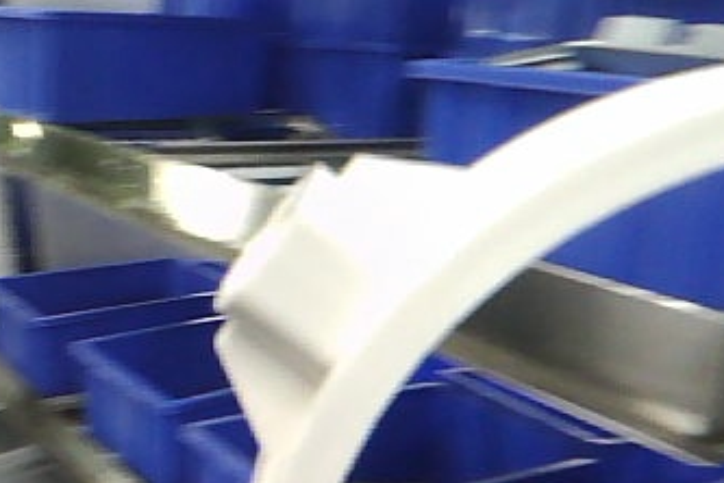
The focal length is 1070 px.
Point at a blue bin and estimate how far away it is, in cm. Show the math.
Pixel: (57, 66)
Edges: (109, 120), (114, 14)
Size in pixels = sqrt((114 - 109)^2 + (120 - 14)^2) = 106 px
Actual size ≈ 17.1 cm
Distance = focal length * actual size / size in pixels = 1070 * 17.1 / 106 = 172.6 cm
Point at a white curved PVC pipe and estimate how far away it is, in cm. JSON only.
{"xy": [638, 142], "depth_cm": 9.4}
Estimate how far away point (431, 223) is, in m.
0.095
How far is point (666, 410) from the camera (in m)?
0.797
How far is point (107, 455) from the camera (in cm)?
184.7
